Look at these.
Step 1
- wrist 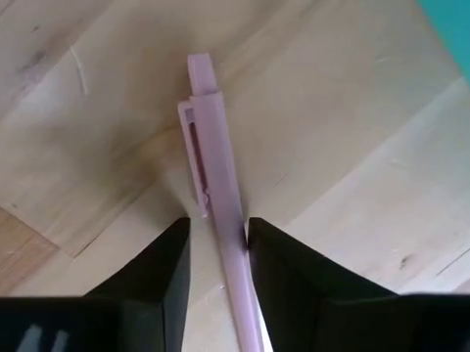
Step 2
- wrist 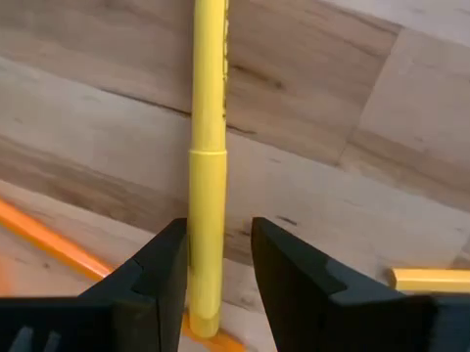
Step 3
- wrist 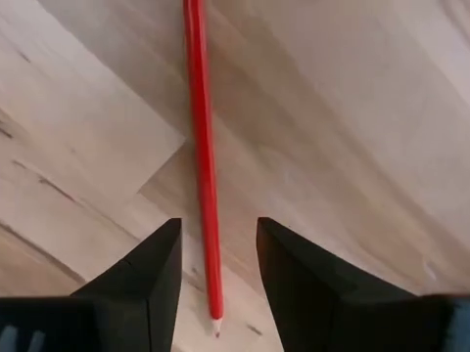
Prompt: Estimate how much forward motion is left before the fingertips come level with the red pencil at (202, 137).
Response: 3.1 cm

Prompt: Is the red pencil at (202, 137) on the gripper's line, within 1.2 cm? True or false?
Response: False

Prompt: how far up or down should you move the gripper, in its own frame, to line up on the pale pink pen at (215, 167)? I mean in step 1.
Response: Up 2.1 cm

